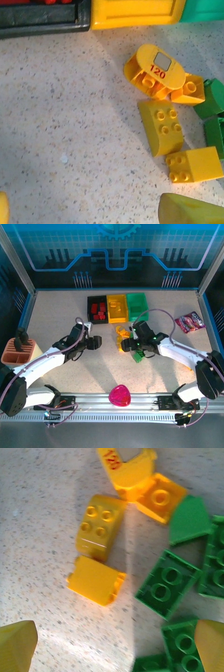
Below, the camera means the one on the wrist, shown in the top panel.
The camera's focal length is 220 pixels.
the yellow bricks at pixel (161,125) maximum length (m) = 0.060
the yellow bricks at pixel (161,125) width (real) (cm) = 3.6
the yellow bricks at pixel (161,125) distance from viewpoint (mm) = 226
